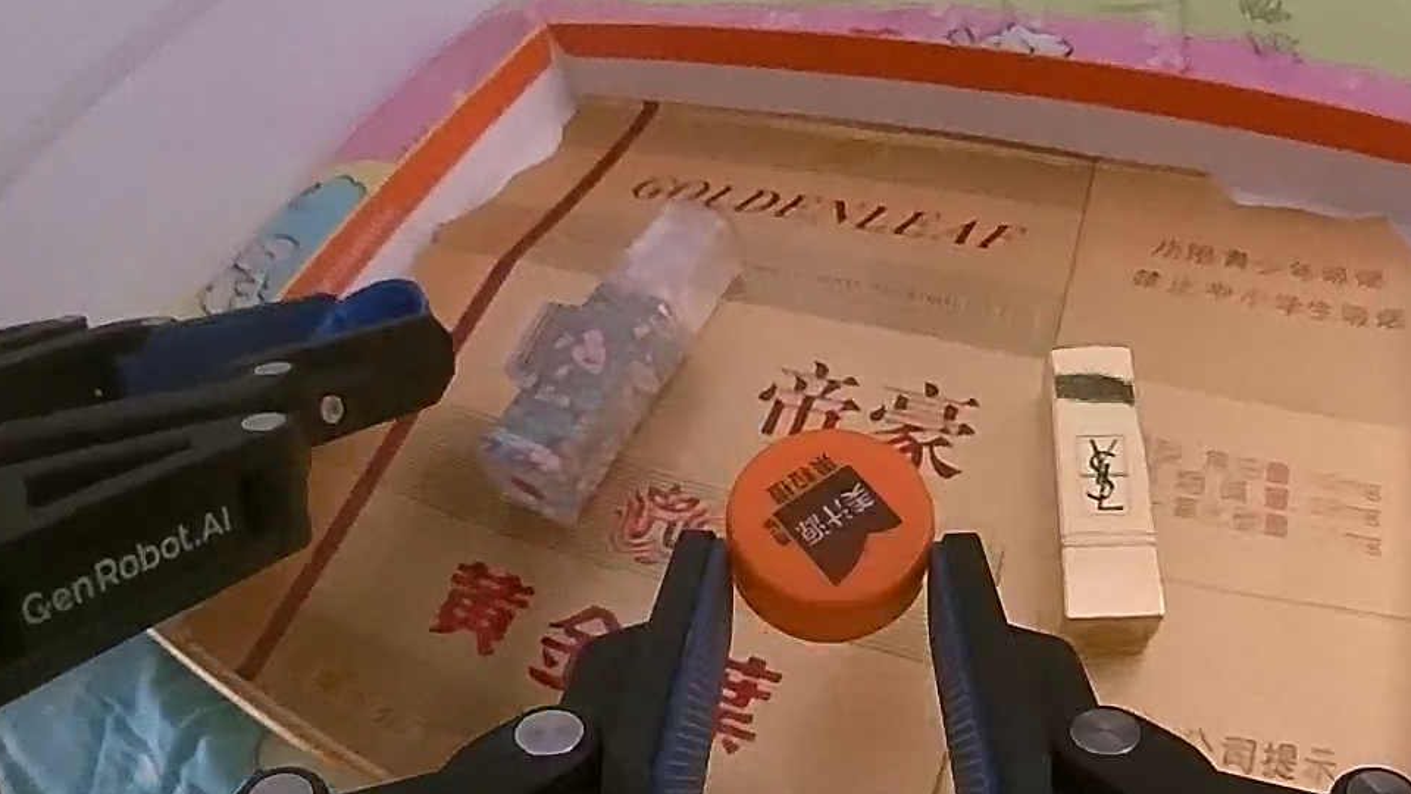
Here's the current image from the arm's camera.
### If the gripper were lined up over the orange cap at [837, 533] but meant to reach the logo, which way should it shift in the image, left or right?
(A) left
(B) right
(B)

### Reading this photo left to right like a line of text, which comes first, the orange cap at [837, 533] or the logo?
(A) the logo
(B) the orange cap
(B)

